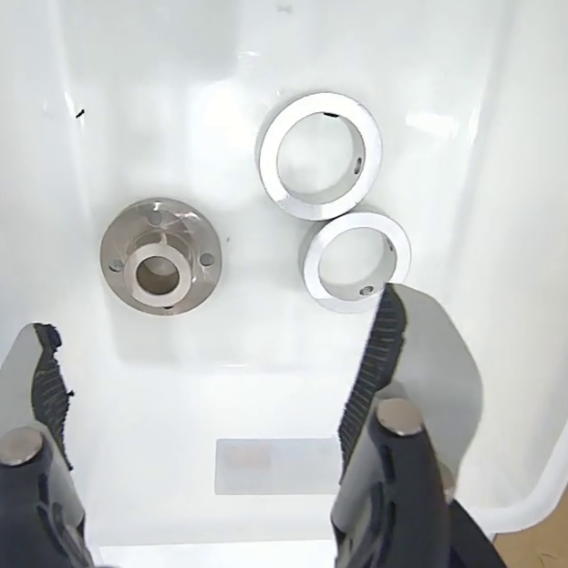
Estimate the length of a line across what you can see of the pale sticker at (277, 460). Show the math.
True size: about 2.5 cm
Edges: (277, 438), (277, 494)
Apparent size = 494 - 438 = 56 px
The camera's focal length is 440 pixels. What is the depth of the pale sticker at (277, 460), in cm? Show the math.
Depth = focal length * true size / apparent size = 440 * 2.5 / 56 = 19.6 cm
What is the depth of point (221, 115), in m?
0.181
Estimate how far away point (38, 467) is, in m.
0.080
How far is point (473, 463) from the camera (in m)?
0.182
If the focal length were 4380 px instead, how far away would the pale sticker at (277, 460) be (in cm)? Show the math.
Depth = focal length * true size / apparent size = 4380 * 2.5 / 56 = 195.5 cm
